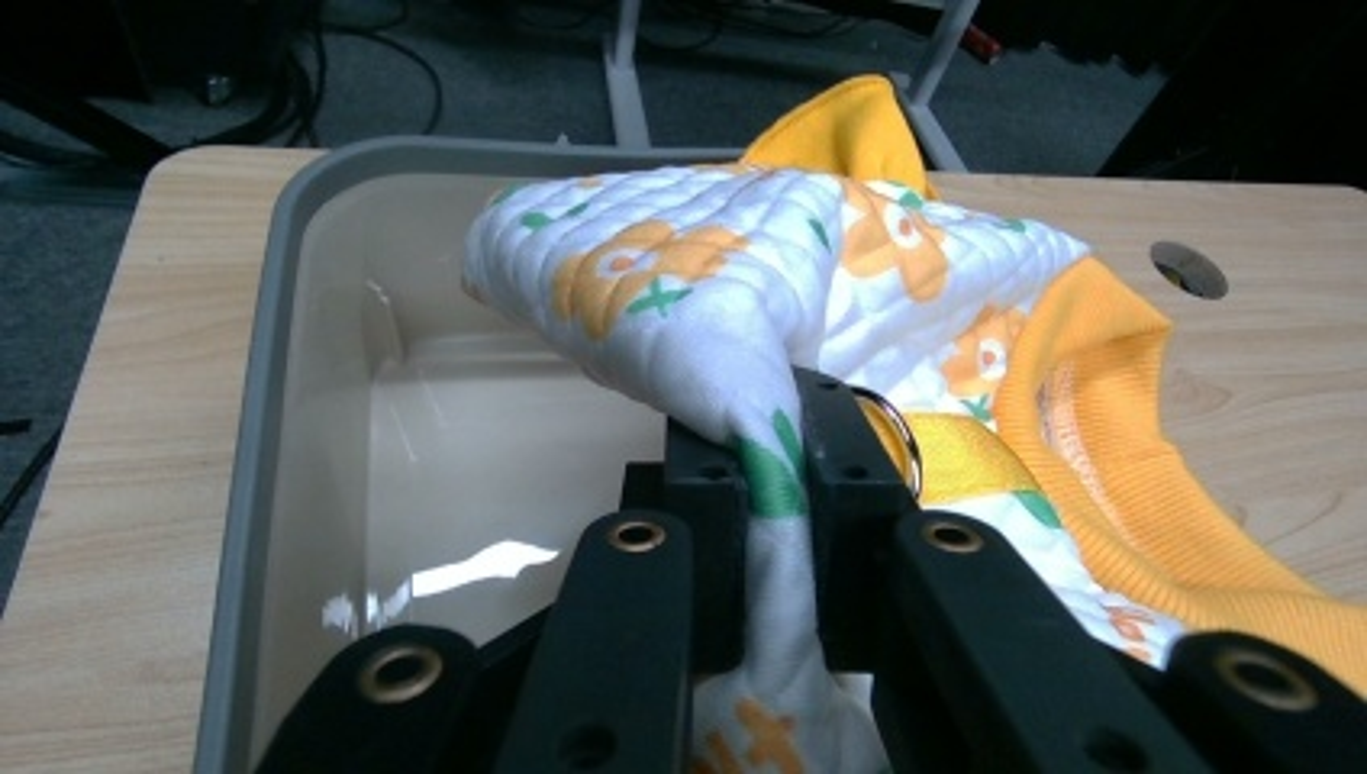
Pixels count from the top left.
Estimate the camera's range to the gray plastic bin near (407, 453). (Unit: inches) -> 9.5 inches
